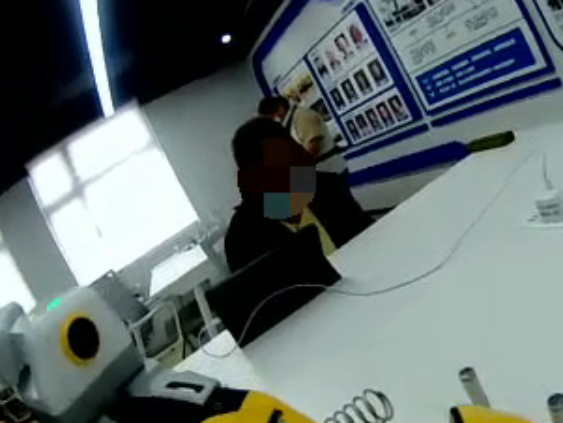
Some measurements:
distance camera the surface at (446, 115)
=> 270 centimetres
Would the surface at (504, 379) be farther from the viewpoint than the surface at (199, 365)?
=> no
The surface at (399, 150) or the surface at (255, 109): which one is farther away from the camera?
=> the surface at (255, 109)
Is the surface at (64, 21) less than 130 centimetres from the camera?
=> no
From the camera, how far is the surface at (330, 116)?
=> 406 centimetres
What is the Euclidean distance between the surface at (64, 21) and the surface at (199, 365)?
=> 339 centimetres
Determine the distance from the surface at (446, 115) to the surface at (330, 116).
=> 155 centimetres
